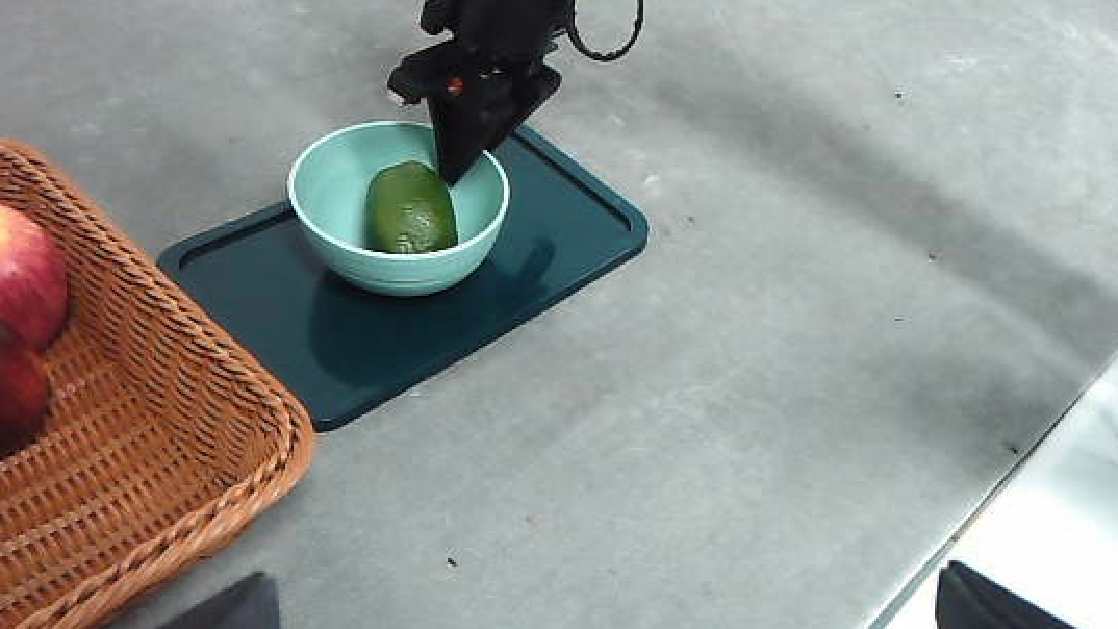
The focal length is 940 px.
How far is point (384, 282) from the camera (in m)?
0.522
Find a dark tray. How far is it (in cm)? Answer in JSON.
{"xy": [386, 334], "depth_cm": 53.4}
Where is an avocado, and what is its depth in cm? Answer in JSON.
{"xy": [413, 209], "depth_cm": 53.4}
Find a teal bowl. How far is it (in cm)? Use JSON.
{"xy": [334, 178], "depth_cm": 55.1}
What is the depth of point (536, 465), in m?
0.491
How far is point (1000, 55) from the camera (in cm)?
84.7
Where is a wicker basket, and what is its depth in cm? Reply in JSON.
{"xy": [117, 490], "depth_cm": 44.0}
